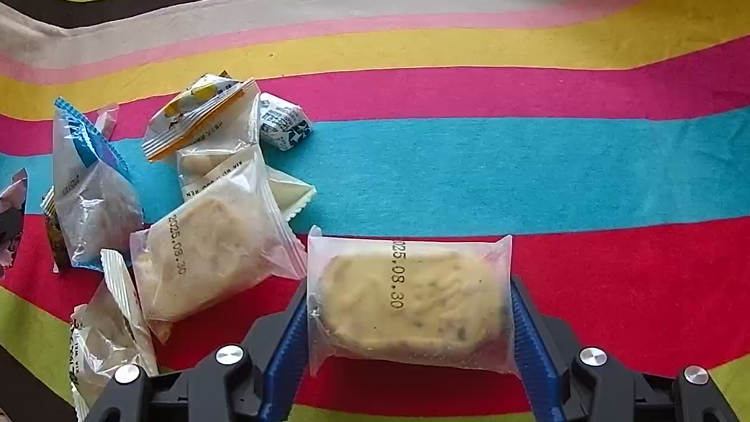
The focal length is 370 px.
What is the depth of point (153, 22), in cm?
27.5
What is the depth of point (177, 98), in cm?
15.1
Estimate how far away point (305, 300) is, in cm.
10.4
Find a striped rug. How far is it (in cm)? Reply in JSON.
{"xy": [617, 58], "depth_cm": 19.6}
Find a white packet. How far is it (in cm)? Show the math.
Position in the image: (395, 300)
Opposite edges: (307, 300), (511, 298)
Size in the image = sqrt((511 - 307)**2 + (300 - 298)**2) = 204 px
Real size ~ 6.2 cm
Distance = focal length * real size / size in the image = 370 * 6.2 / 204 = 11.2 cm
